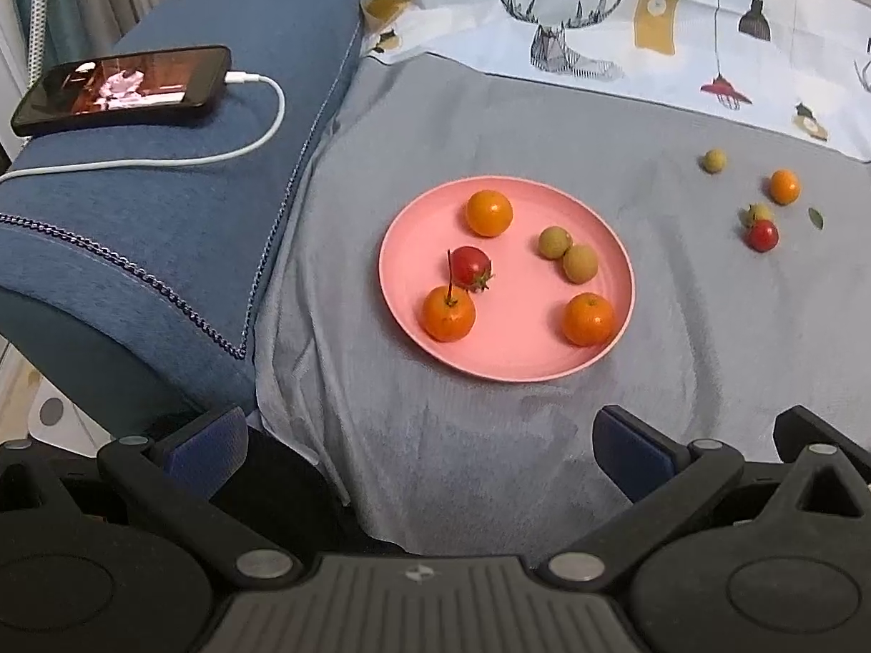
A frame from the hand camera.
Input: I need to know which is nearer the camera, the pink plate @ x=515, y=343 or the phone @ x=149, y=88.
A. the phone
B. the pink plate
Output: A
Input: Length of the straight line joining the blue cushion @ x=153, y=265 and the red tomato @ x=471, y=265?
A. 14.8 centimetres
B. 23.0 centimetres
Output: B
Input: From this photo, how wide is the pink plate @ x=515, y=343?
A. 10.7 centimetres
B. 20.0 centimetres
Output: B
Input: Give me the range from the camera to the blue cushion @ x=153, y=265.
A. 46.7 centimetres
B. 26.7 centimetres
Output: B
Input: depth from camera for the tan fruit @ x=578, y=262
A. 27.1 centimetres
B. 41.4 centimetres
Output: B
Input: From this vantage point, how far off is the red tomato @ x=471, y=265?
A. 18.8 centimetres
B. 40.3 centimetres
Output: B
